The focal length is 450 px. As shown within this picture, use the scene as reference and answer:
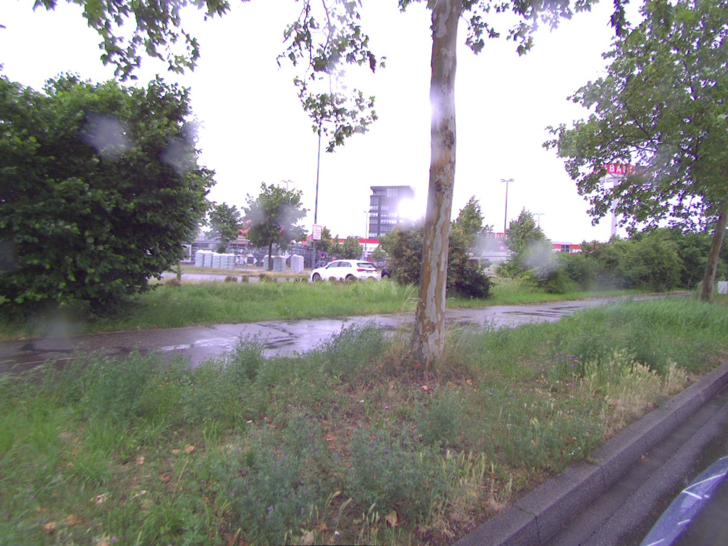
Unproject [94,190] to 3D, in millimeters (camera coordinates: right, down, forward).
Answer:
(-4866, -1436, 7837)

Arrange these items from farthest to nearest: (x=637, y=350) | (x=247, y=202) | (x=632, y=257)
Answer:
(x=247, y=202) → (x=632, y=257) → (x=637, y=350)

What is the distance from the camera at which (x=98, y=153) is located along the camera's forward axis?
7.89 m

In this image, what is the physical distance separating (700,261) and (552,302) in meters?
29.0

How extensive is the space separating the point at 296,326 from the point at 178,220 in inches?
146

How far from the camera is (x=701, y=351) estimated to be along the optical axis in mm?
7655

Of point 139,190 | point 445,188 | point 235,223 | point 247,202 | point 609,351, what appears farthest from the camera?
point 235,223

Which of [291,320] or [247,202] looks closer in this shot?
[291,320]

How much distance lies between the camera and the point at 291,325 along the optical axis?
32.0ft

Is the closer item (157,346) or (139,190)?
(157,346)

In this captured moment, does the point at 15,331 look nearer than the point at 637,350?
No

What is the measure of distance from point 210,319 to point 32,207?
3.95 metres

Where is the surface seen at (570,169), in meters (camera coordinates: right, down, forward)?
(6.73, -3.27, 15.26)

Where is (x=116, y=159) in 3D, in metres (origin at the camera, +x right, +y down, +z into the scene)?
(-4.83, -2.12, 8.49)

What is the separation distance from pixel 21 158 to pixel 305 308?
7.14 meters

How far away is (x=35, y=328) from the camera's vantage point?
748 cm

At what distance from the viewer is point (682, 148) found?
14560 mm

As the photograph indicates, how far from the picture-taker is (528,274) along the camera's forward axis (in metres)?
22.4

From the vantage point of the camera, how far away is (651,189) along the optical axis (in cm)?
1711

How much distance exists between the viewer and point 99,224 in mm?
8175

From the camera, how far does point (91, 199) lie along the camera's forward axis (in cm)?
771

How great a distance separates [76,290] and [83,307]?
1.99 ft

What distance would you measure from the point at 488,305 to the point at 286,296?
739 cm
